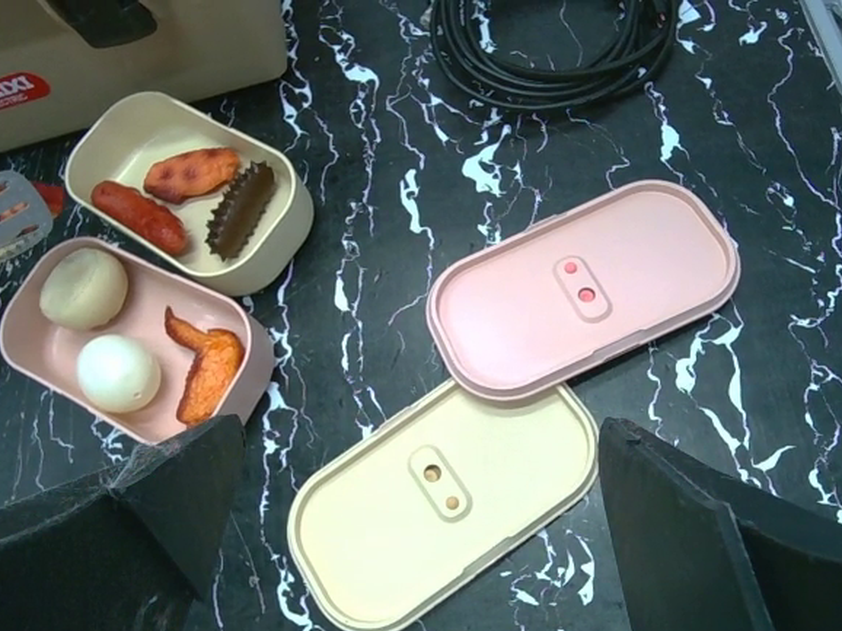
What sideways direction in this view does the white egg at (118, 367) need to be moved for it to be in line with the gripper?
right
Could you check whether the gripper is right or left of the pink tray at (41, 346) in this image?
right
